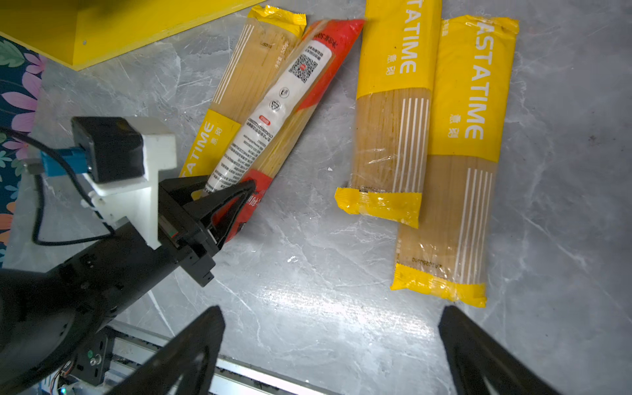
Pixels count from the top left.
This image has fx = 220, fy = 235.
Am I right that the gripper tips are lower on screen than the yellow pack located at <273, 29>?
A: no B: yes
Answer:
B: yes
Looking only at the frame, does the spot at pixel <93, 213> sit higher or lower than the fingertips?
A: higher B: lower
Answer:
A: higher
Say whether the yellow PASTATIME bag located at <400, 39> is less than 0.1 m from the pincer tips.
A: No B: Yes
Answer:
A: No
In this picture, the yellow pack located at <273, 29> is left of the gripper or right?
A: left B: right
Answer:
A: left
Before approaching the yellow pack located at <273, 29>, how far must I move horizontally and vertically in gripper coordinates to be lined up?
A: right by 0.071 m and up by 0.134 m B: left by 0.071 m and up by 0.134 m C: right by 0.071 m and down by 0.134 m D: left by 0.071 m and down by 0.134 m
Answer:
B: left by 0.071 m and up by 0.134 m
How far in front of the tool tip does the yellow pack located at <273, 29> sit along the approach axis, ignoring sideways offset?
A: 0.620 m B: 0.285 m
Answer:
B: 0.285 m
